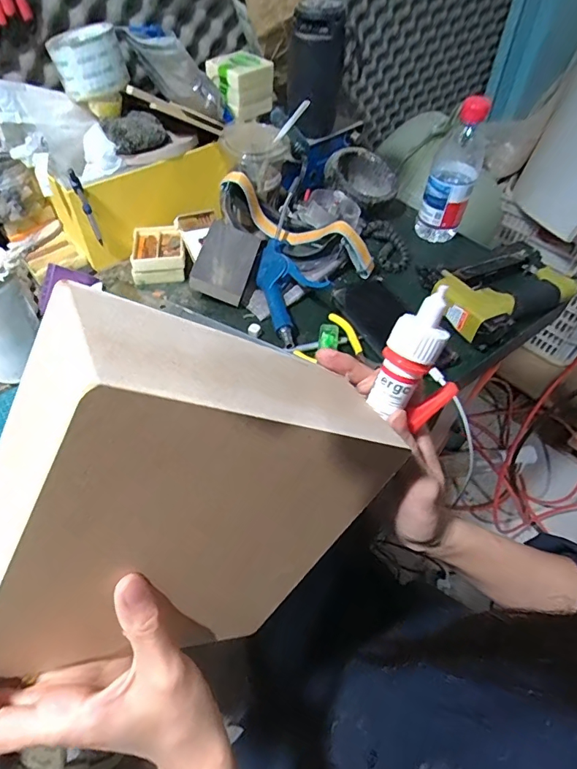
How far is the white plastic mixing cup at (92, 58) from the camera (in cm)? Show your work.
Endpoints: (77, 28), (99, 99)
Real size ≈ 9.4 cm
Apparent size = √((99 - 77)² + (99 - 28)²) = 74 px
Focal length ≈ 450 px
Distance = focal length · real size / apparent size = 450 · 9.4 / 74 = 57.2 cm
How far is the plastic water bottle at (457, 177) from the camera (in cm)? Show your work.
Endpoints: (482, 95), (429, 243)
Real size ≈ 21.3 cm
Apparent size = √((482 - 429)² + (243 - 95)²) = 157 px
Distance = focal length · real size / apparent size = 450 · 21.3 / 157 = 61.1 cm
